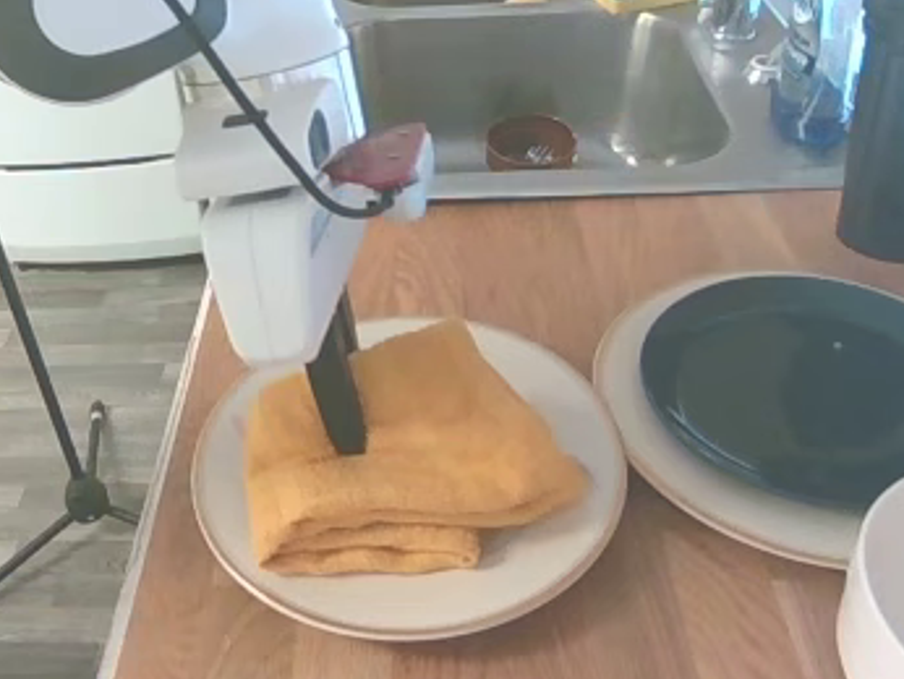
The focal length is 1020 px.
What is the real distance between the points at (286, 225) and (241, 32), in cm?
9.6
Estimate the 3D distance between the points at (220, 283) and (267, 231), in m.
0.03
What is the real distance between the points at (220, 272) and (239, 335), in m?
0.03
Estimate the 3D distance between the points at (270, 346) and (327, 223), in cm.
8.6
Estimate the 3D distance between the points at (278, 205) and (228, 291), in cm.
4.5
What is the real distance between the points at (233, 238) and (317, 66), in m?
0.10
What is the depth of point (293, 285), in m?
0.45
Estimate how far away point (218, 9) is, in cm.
45.8
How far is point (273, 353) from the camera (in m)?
0.47
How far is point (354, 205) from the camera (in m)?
0.59
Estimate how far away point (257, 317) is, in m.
0.46
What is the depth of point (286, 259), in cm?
45.0
